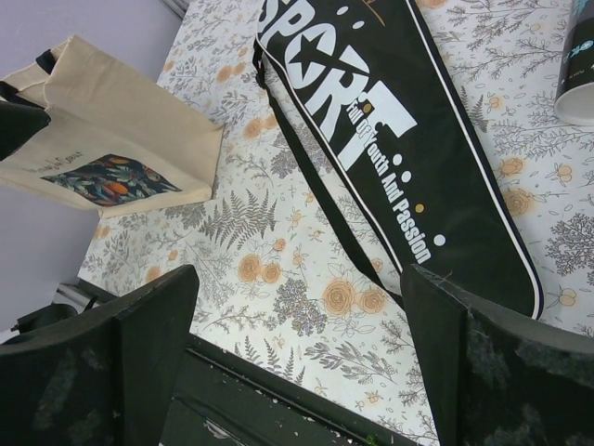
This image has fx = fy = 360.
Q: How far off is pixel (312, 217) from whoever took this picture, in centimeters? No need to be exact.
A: 48 cm
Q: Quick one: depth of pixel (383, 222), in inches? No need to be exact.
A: 15 in
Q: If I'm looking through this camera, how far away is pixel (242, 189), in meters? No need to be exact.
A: 0.57 m
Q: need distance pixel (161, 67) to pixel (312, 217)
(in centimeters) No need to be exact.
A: 69 cm
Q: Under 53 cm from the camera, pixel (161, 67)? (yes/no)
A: No
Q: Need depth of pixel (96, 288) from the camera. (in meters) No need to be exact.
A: 0.71 m
